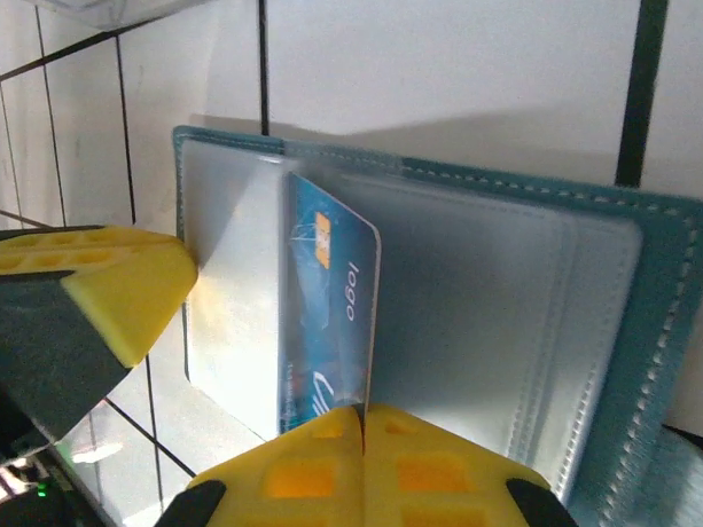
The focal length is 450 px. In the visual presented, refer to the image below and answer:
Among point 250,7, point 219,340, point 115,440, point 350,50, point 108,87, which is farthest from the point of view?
point 115,440

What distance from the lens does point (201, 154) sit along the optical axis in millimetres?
148

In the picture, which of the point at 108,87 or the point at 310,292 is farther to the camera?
the point at 108,87

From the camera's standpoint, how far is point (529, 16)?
3.30 inches

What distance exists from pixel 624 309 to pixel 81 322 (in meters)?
0.13

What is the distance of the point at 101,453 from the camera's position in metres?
0.30

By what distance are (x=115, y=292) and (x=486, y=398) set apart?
106 mm

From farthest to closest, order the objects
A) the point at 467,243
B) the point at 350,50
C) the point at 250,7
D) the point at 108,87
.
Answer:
the point at 108,87 → the point at 250,7 → the point at 350,50 → the point at 467,243

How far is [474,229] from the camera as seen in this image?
91mm

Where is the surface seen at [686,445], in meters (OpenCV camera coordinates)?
(0.057, 0.031, 0.076)

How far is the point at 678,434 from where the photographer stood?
78 mm

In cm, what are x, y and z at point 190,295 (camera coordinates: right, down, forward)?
(-5.9, 1.2, 16.7)

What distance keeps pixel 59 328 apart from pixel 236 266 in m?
0.05

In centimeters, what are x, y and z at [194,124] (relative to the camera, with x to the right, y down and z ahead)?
(-5.7, -5.1, 16.4)

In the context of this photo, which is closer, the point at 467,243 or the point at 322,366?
the point at 467,243

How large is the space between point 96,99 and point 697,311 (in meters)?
0.25

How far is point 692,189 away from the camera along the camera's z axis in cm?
7.2

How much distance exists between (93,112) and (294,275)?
166mm

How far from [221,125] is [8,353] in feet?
0.30

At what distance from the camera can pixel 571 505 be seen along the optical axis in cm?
8.7

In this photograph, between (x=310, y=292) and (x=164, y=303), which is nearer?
(x=310, y=292)

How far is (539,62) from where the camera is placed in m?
0.08

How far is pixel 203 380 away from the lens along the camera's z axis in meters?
0.17
